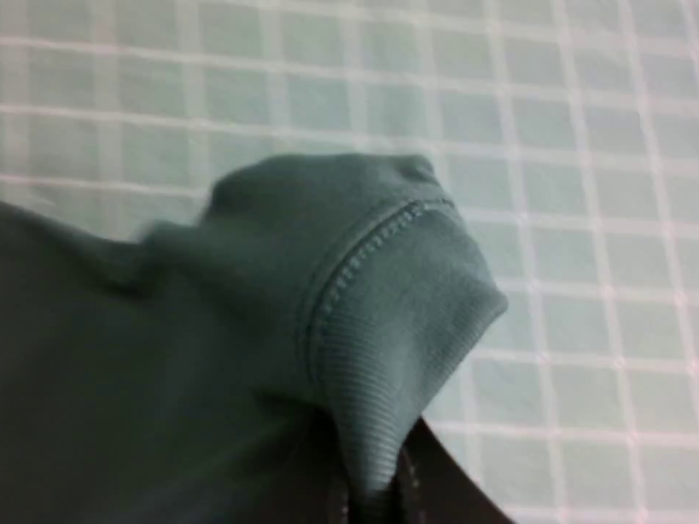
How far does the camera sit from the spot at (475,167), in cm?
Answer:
34.2 cm
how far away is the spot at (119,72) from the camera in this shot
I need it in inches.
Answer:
12.6 in
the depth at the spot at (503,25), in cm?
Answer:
37.0 cm
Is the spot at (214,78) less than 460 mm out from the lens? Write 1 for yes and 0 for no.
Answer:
1
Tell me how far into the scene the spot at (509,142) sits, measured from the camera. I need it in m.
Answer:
0.349 m
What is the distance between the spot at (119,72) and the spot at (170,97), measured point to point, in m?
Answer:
0.027 m
